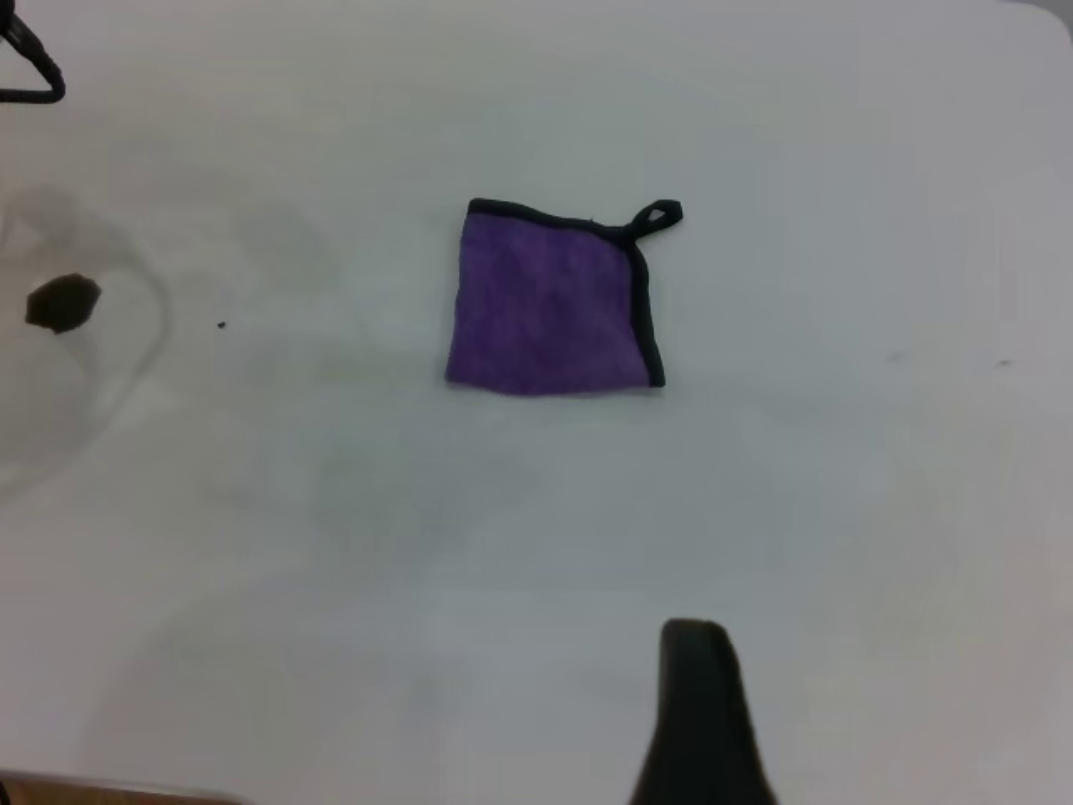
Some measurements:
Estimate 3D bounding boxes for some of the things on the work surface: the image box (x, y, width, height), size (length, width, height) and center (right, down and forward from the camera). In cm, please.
1. purple cloth: [446, 201, 216, 195], [11.7, 11.1, 1.6], [1.1, -5.9, 56.9] cm

